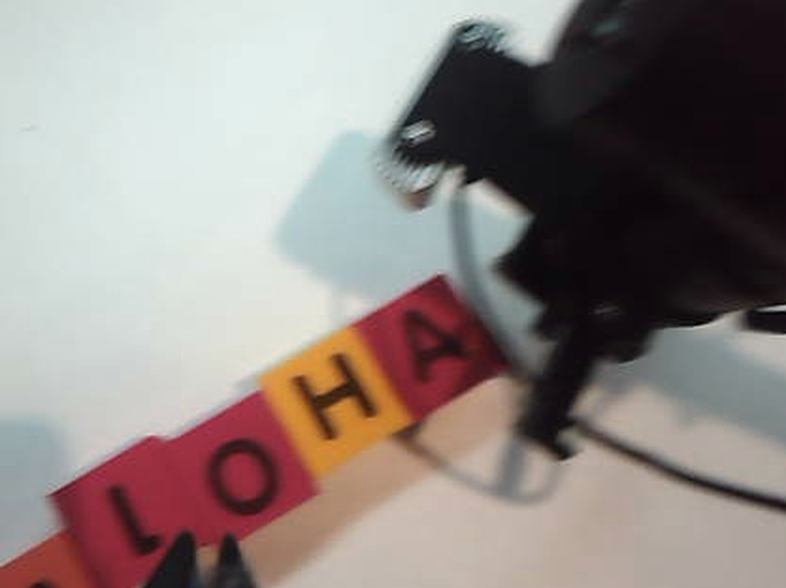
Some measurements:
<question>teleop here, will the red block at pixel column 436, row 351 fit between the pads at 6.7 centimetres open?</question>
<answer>yep</answer>
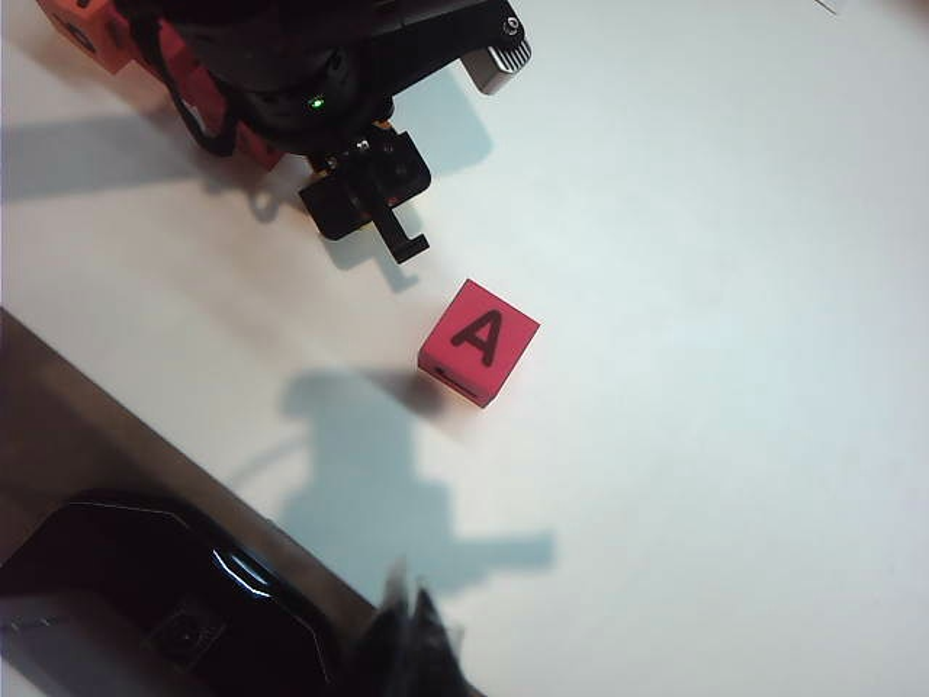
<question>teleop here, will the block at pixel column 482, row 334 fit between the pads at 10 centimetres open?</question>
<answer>yep</answer>
